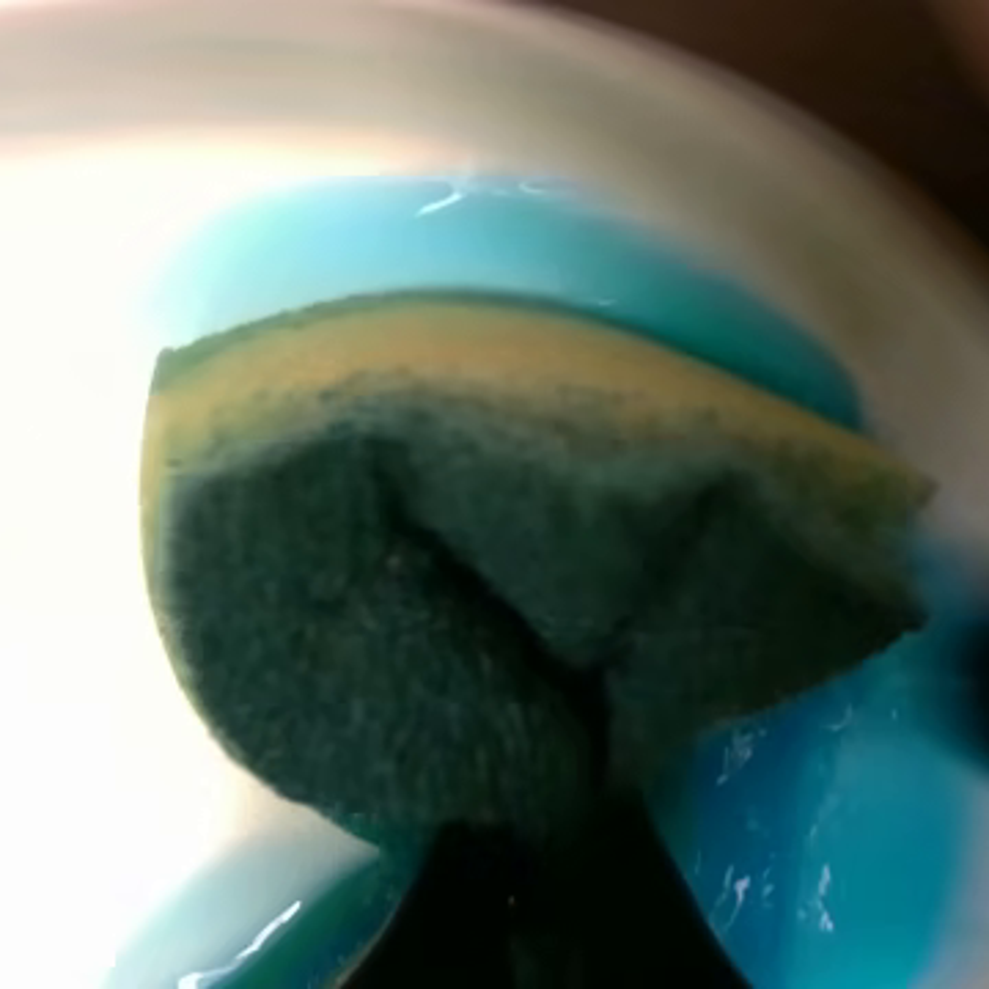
**Planning a pinch grasp: is the green sponge @ <520, 548> narrower than the 1in finger gap?**
no

**how far away is the green sponge @ <520, 548> from the camera in this shot
[inches]**
3.6in

**How long is it, the green sponge @ <520, 548>, in inches?**
3.3in

